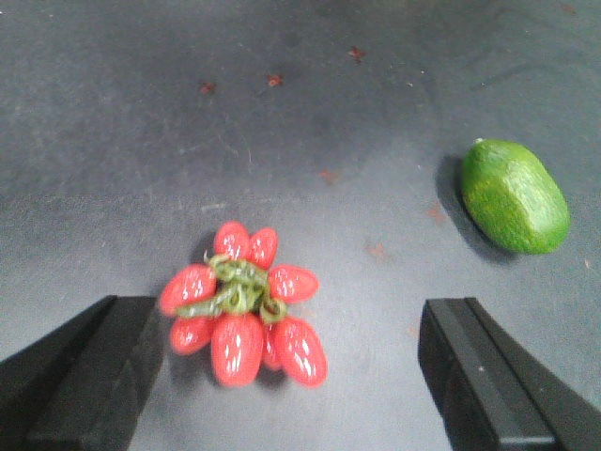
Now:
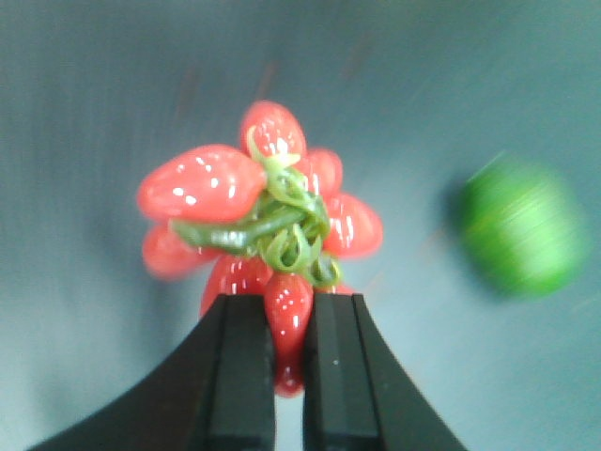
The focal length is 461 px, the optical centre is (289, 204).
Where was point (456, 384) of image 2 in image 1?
hidden
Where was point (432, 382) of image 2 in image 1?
hidden
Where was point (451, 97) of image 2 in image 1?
[474, 47]
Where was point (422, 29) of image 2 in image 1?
out of view
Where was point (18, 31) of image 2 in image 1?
out of view
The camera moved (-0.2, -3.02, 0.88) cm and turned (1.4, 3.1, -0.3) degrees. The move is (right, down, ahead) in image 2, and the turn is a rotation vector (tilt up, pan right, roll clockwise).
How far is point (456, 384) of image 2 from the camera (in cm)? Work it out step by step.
Same point in image 1: hidden, so can't triangulate
Depth: about 29.9 cm
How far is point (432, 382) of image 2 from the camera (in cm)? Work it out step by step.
Same point in image 1: hidden, so can't triangulate
Depth: about 29.4 cm
